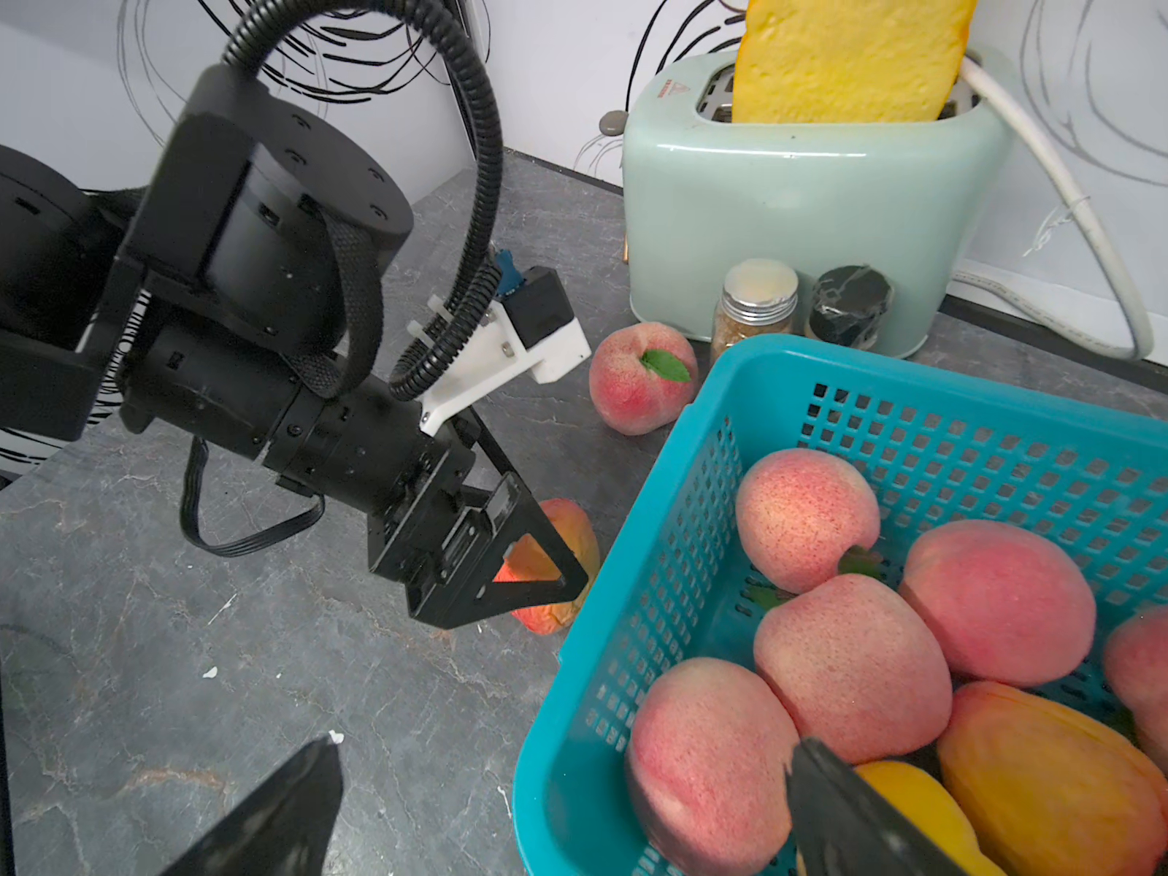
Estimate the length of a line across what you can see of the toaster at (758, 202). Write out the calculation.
True size ≈ 21.6 cm
Edge pixels: (622, 174), (965, 246)
Size in the image = √((965 - 622)² + (246 - 174)²) = 350 px
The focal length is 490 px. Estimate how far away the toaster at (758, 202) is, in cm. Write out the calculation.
Depth = focal length × true size / size in the image = 490 × 21.6 / 350 = 30.2 cm
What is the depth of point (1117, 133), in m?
0.315
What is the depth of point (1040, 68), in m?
0.323
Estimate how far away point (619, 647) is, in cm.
21.5
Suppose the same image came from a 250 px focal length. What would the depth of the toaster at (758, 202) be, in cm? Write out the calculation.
Depth = focal length × true size / size in the image = 250 × 21.6 / 350 = 15.4 cm
